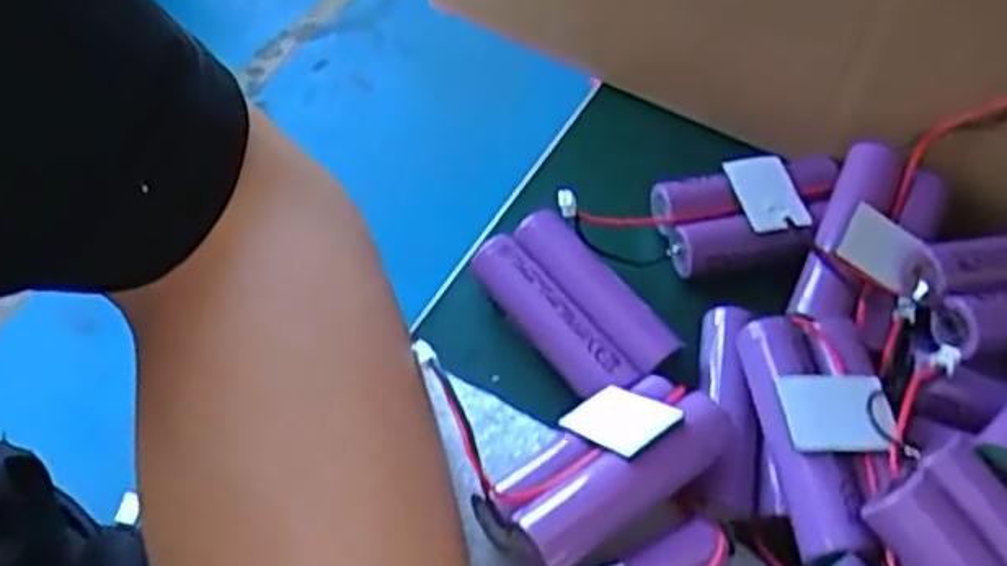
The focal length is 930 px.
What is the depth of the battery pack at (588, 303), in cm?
29.4
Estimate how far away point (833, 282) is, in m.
0.283
